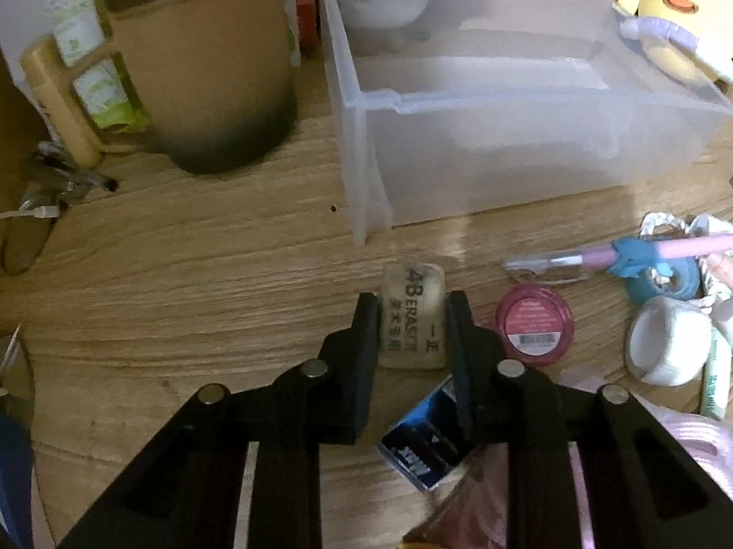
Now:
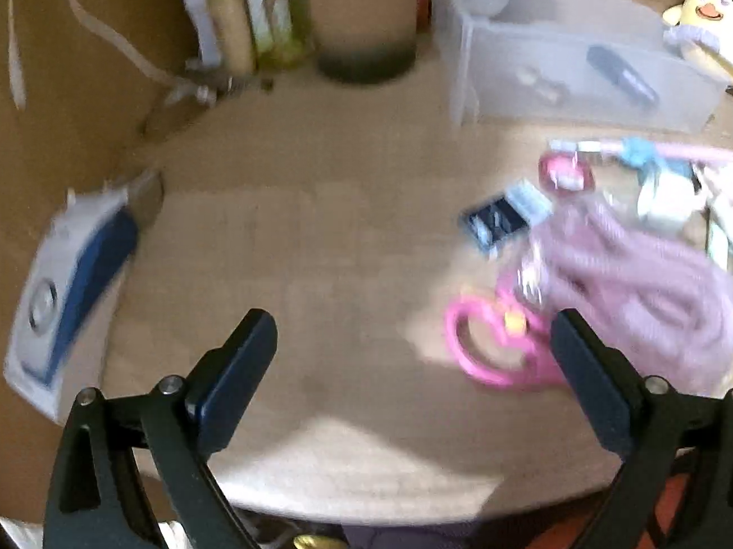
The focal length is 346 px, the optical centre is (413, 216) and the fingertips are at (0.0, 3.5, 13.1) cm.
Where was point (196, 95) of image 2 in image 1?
[35, 215]
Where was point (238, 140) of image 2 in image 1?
[84, 286]
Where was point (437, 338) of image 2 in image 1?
out of view
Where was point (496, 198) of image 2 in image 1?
[428, 395]
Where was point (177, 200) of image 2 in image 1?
[46, 388]
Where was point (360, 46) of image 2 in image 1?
[203, 124]
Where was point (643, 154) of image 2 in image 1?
[640, 263]
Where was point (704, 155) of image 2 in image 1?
[713, 247]
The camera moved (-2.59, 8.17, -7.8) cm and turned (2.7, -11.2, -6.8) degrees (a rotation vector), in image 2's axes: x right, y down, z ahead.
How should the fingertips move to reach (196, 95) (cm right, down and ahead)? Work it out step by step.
In image 1: (35, 215)
Lens distortion: too large to triangulate
Depth ≈ 24.0 cm
Right of the camera ≈ -18.5 cm
Down from the camera ≈ -10.4 cm
Offset = (right, down, depth) − fingertips = (-18.5, -10.4, 24.0) − (0.0, 3.5, 13.1) = (-18.5, -13.9, 10.9) cm
Between the fingers? no
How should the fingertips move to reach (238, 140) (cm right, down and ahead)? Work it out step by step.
In image 1: (84, 286)
Lens distortion: too large to triangulate
Depth ≈ 22.8 cm
Right of the camera ≈ -13.0 cm
Down from the camera ≈ -5.6 cm
Offset = (right, down, depth) − fingertips = (-13.0, -5.6, 22.8) − (0.0, 3.5, 13.1) = (-13.0, -9.1, 9.7) cm
Between the fingers? no
